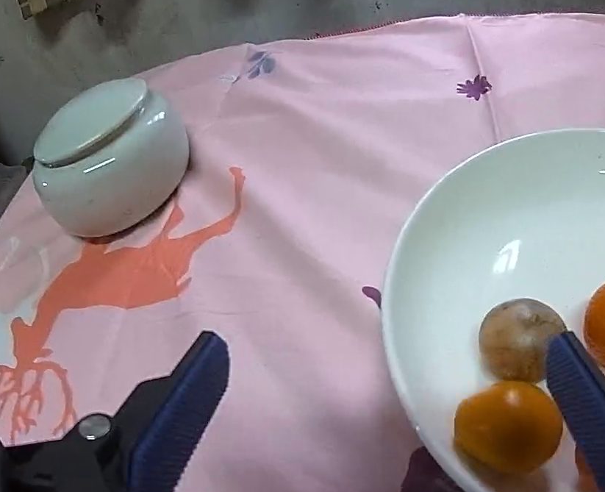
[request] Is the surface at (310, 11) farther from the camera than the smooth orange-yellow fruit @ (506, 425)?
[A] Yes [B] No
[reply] A
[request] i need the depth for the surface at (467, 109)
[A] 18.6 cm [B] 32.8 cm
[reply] B
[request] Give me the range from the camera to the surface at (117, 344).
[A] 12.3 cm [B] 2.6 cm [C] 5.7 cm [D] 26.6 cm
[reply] D
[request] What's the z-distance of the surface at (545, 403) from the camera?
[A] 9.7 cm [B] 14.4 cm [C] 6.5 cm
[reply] B
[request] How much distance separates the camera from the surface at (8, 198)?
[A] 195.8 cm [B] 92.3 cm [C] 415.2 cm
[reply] B
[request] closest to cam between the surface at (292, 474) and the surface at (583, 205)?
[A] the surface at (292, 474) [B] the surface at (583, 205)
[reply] A
